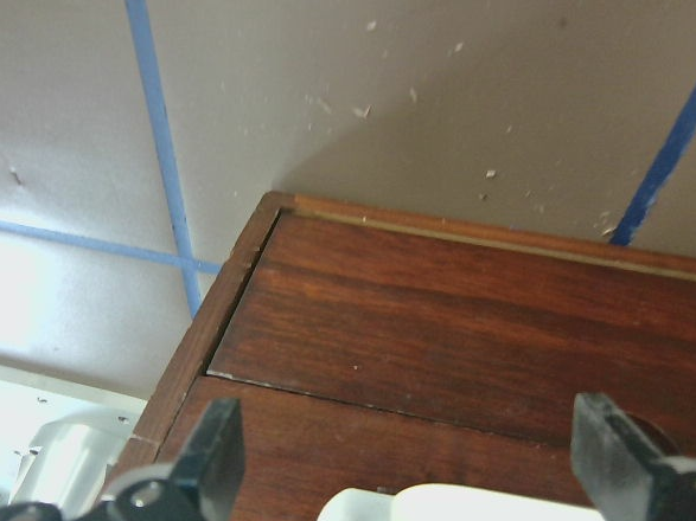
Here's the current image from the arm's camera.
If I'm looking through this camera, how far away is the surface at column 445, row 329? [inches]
Approximately 9.1 inches
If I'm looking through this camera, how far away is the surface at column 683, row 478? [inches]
Approximately 3.8 inches
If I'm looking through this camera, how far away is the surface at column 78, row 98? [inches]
Approximately 11.3 inches
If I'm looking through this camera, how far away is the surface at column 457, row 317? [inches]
Approximately 9.3 inches
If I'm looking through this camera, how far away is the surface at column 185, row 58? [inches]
Approximately 10.1 inches
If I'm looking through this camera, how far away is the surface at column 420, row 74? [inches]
Approximately 9.3 inches
